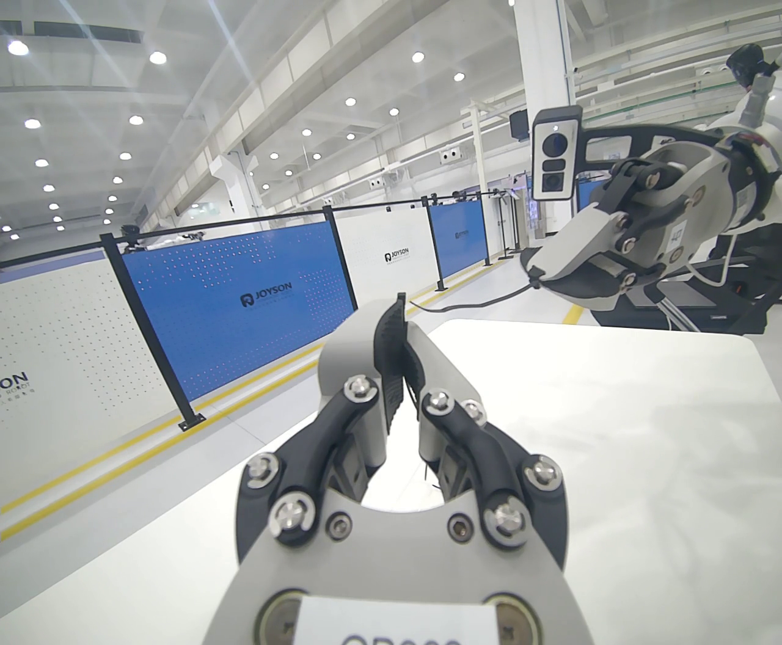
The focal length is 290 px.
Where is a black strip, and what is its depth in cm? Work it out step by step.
Location: (110, 245)
Endpoints: (100, 236), (194, 426)
Size in the image = sqrt((194 - 100)^2 + (426 - 236)^2) = 212 px
Physical size ≈ 119.7 cm
Distance = focal length * physical size / size in the image = 290 * 119.7 / 212 = 163.7 cm
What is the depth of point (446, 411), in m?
0.087
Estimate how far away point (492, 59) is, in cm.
412.4
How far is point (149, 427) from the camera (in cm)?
169.3
